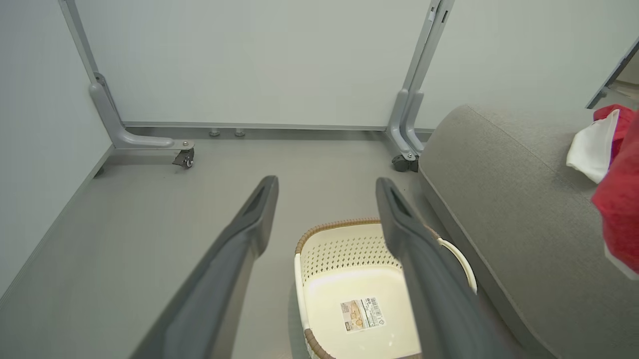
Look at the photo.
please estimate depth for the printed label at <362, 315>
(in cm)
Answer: 48.9 cm
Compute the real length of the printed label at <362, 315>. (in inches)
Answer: 3.2 in
